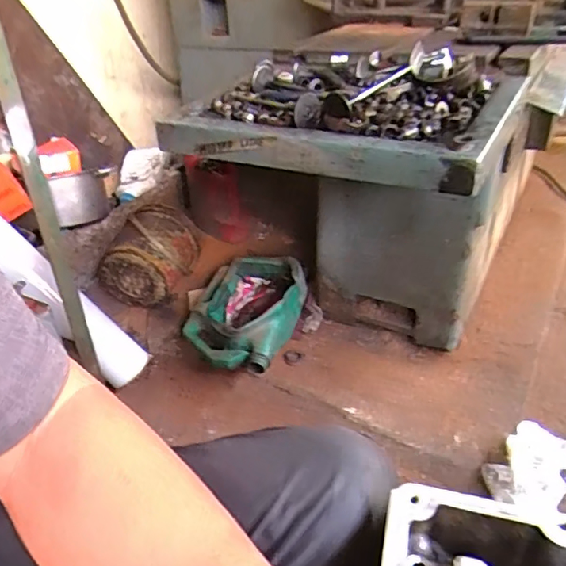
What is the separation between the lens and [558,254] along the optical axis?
4.923 ft

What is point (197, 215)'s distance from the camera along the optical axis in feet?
5.181

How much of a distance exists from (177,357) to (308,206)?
0.526 meters

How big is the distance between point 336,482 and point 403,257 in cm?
78.9

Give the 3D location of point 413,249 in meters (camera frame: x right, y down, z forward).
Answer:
(0.261, -0.067, 1.032)

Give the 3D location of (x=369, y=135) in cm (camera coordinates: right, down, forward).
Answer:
(9.5, -16.3, 57.2)

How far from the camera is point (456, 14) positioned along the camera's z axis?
3.406 ft

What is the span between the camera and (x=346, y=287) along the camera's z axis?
1.146 meters

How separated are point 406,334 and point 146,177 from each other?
900 millimetres

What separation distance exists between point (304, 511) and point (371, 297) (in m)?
0.862

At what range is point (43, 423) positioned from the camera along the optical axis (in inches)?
10.26

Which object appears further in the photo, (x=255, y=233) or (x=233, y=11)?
(x=255, y=233)

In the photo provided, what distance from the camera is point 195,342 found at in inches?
43.20

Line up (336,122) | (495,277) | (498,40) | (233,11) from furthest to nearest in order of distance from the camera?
(495,277), (233,11), (498,40), (336,122)

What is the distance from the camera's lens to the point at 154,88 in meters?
1.569

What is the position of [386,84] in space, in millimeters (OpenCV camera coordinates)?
(131, -251, 652)

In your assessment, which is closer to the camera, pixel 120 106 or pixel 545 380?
pixel 545 380

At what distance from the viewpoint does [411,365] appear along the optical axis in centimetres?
111.8

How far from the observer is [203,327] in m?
1.094

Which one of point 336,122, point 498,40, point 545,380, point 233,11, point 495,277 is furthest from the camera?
point 495,277

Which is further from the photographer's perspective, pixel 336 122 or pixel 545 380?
pixel 545 380

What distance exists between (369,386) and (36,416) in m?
0.876

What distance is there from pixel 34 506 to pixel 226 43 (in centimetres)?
135.4
